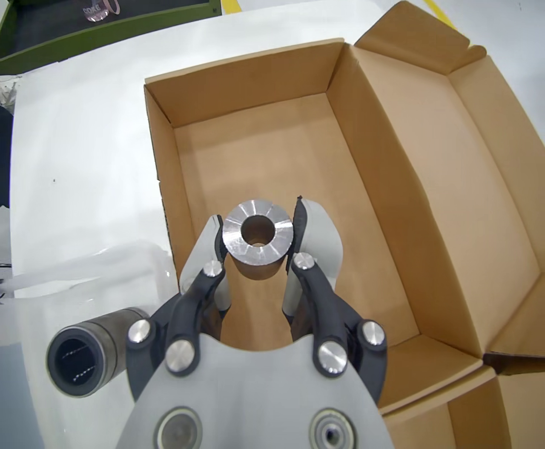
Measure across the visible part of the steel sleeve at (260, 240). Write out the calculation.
True size ≈ 3.7 cm
Opposite edges: (224, 222), (286, 253)
Size in the image = √((286 − 224)² + (253 − 222)²) = 69 px
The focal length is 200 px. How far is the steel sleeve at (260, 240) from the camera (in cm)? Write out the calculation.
Depth = focal length × true size / size in the image = 200 × 3.7 / 69 = 10.7 cm
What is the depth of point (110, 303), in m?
0.21
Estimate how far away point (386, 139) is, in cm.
18.6
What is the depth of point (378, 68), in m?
0.20
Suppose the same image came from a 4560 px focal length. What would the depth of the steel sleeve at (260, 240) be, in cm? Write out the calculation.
Depth = focal length × true size / size in the image = 4560 × 3.7 / 69 = 244.5 cm
